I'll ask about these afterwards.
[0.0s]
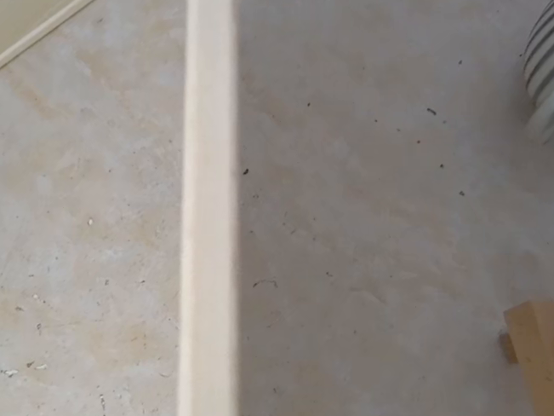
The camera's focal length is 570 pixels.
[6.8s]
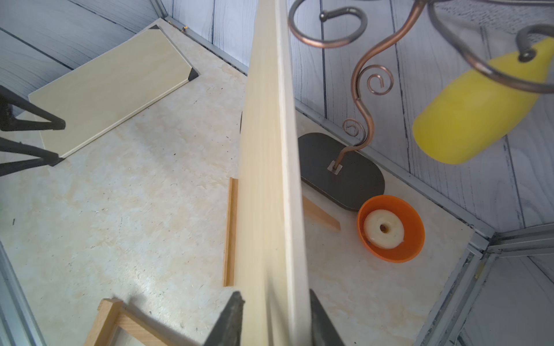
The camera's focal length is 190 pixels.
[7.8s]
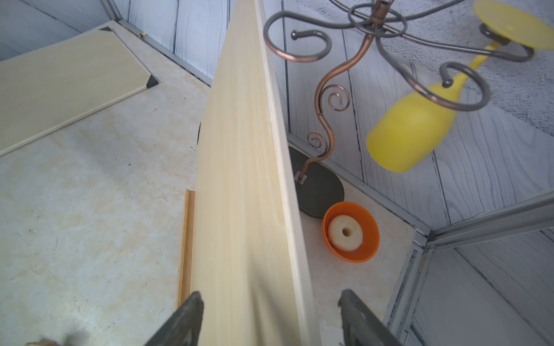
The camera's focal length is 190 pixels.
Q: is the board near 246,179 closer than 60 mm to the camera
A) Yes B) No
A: B) No
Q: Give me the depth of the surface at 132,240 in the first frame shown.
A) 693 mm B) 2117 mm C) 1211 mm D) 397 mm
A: D) 397 mm
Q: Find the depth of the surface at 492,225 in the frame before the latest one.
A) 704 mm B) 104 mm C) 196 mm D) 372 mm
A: D) 372 mm
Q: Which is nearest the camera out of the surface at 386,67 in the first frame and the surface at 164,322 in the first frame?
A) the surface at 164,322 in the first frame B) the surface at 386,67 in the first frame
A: A) the surface at 164,322 in the first frame
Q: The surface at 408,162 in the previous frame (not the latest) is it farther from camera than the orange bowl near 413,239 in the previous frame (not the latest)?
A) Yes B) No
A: A) Yes
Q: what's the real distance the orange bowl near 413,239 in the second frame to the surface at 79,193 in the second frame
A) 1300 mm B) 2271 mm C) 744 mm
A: C) 744 mm
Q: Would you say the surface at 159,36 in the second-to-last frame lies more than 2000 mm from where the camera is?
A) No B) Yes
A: A) No
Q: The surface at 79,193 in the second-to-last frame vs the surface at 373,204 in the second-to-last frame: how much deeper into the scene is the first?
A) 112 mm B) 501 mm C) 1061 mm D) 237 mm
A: A) 112 mm
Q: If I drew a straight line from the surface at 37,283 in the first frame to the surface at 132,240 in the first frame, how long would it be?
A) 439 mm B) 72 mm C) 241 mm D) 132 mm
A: B) 72 mm
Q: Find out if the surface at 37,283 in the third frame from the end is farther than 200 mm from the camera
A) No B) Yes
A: B) Yes
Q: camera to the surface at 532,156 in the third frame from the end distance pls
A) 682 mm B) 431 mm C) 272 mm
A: B) 431 mm
